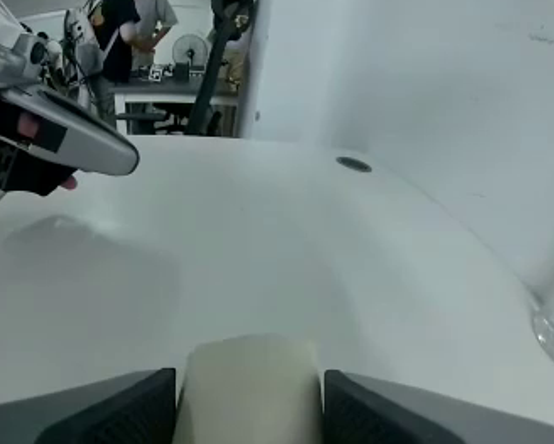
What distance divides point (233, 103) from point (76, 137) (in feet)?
3.878

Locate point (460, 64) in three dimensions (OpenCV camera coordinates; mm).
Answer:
(276, -241, 319)

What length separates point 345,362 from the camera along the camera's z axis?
0.141m

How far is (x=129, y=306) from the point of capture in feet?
0.471

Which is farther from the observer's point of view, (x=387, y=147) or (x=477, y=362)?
(x=387, y=147)

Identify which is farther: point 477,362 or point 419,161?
point 419,161

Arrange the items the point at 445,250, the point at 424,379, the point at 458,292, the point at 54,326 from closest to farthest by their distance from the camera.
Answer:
the point at 54,326 → the point at 424,379 → the point at 458,292 → the point at 445,250

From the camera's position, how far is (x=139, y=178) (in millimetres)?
286

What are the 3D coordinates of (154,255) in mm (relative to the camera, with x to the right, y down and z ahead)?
(-97, 25, 186)

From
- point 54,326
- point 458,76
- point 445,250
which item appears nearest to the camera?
point 54,326

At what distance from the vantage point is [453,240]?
298mm

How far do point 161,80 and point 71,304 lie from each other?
61.48 inches

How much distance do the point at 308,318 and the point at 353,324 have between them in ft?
0.109

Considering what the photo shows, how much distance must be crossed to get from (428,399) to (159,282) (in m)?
0.167

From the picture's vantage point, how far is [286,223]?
0.256 m

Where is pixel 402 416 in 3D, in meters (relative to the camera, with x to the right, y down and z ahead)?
(0.032, 0.047, 0.049)

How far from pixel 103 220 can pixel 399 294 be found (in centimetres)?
27.5

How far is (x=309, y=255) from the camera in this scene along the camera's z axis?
22.1 centimetres

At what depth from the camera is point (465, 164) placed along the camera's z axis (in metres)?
0.334

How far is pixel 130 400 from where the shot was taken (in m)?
0.053

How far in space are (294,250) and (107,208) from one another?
19.1cm

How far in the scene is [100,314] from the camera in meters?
0.133
